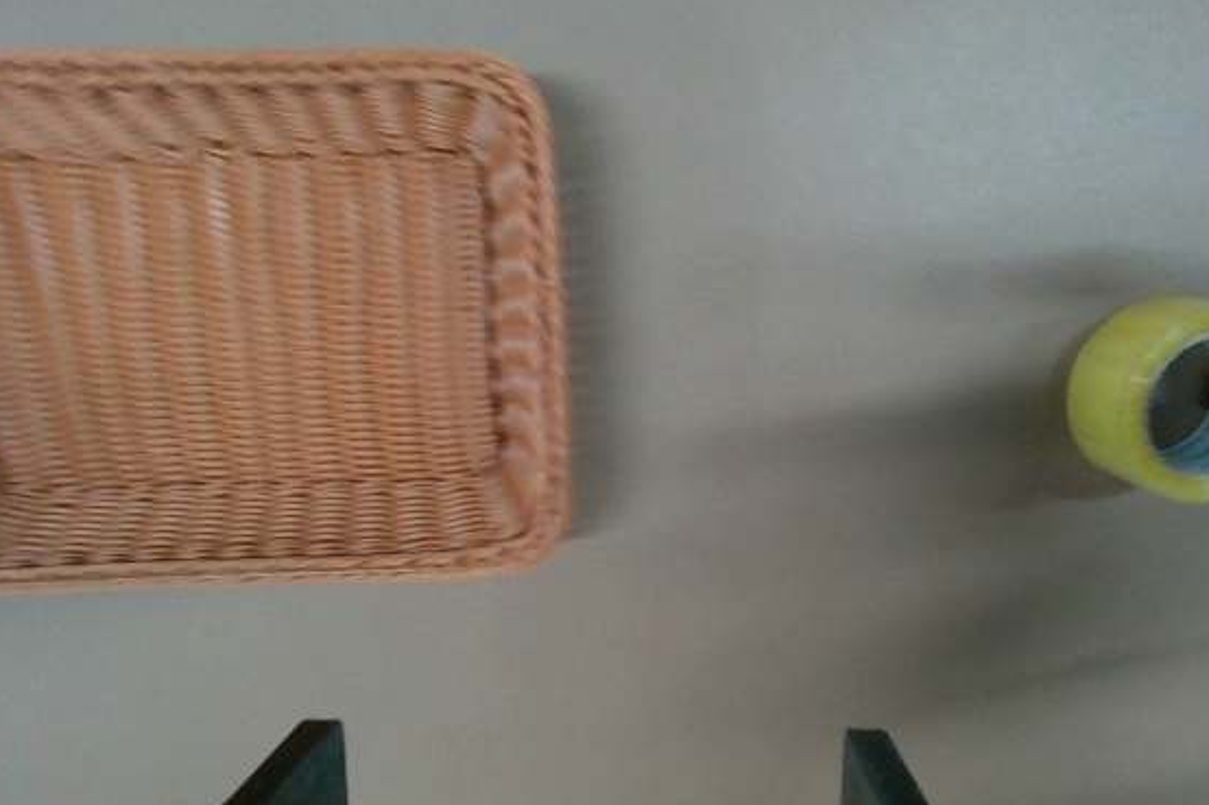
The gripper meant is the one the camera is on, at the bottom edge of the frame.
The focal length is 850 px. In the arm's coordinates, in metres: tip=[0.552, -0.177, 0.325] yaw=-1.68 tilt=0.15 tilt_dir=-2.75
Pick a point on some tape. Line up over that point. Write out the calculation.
Tape: pixel (1122, 391)
Going straight down, the gripper lands at: (589, 442)
Gap right in the picture ≈ 0.281 m
Gap up in the picture ≈ 0.029 m
Picture right, in the arm's axes = (cos(yaw), sin(yaw)) = (cos(-1.68), sin(-1.68)) = (-0.109, -0.994)
Picture up, in the arm's axes = (-sin(yaw), cos(yaw)) = (0.994, -0.109)
Move = gap right · picture right + gap up · picture up = 0.281 · (-0.109, -0.994) + 0.029 · (0.994, -0.109) = (-0.002, -0.282) m
New position = tip + move = (0.552, -0.177) + (-0.002, -0.282) = (0.550, -0.459) m
Distance to move = √((-0.002)² + (-0.282)²) = 0.282 m
Lined up already (within 0.02 m)? 0.282 ≥ 0.02, so no
